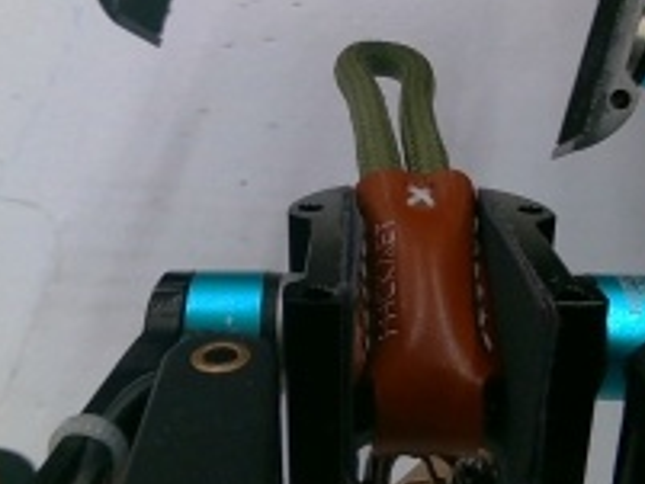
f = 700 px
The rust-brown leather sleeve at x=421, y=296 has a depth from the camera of 8.5 centimetres.
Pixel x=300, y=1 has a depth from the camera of 34.5 centimetres.
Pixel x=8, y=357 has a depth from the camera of 25.4 centimetres.
